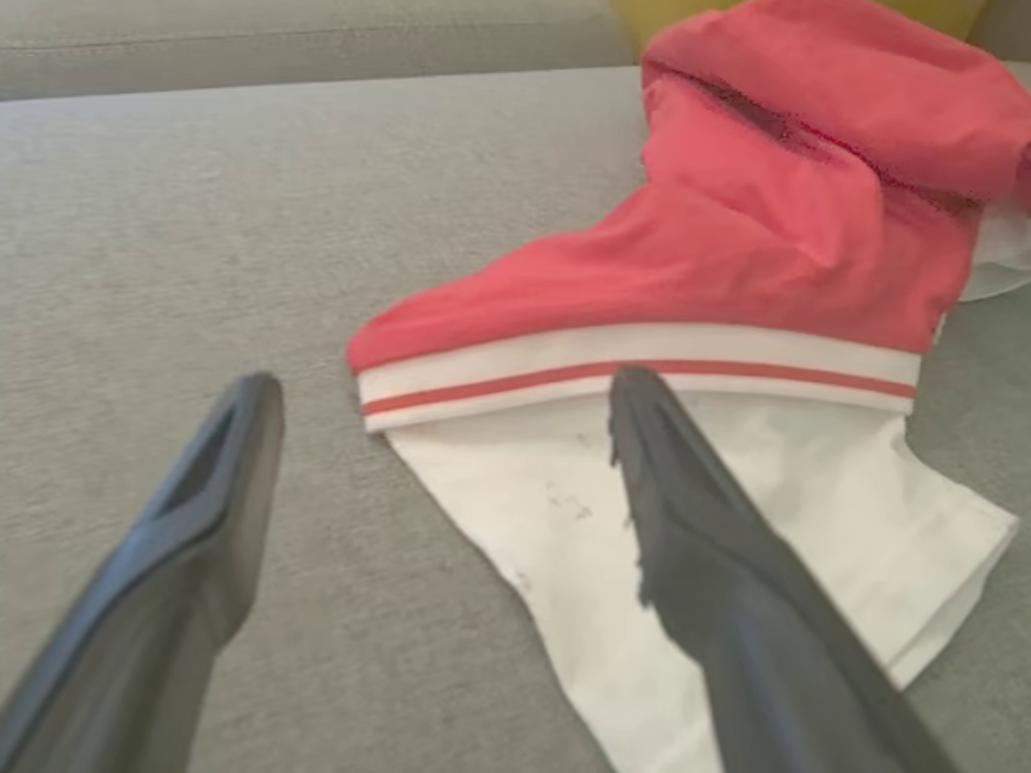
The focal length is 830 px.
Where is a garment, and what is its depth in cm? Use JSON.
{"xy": [768, 276], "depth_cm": 21.7}
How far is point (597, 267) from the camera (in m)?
0.23
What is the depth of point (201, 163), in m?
0.33
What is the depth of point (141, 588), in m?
0.07
